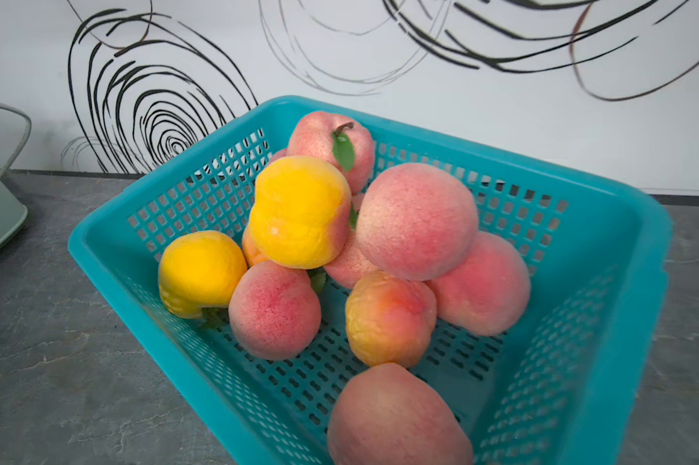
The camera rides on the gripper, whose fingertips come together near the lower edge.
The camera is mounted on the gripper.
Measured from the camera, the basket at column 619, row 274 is 19.1 centimetres away.
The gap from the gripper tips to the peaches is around 13.5 centimetres.
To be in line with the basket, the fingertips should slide 17.0 centimetres to the right.
